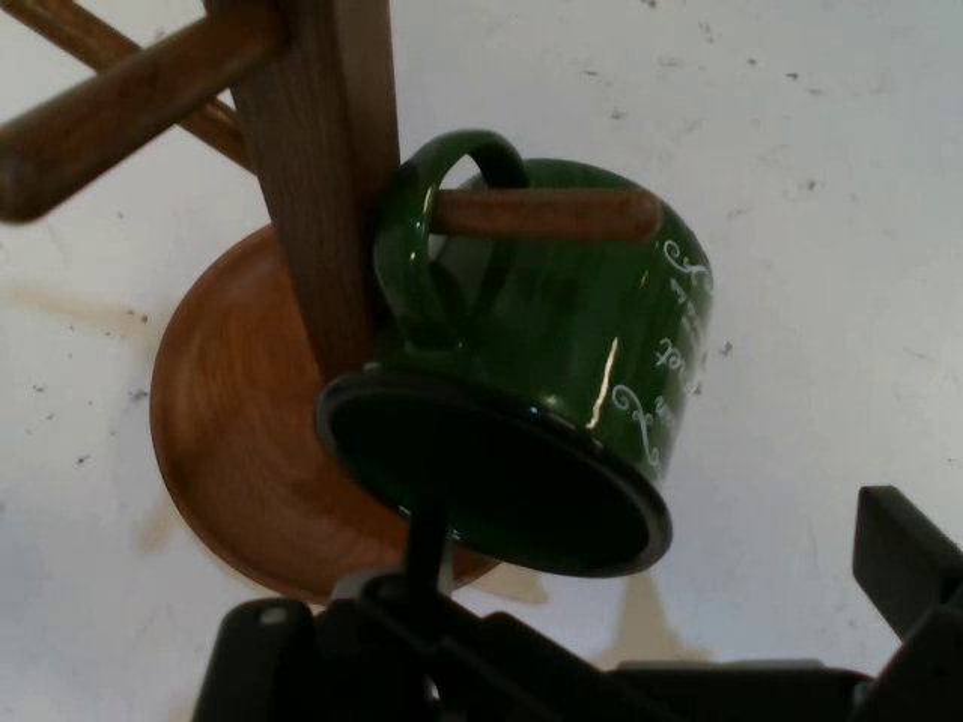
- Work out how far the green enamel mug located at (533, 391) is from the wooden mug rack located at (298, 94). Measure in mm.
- 75 mm
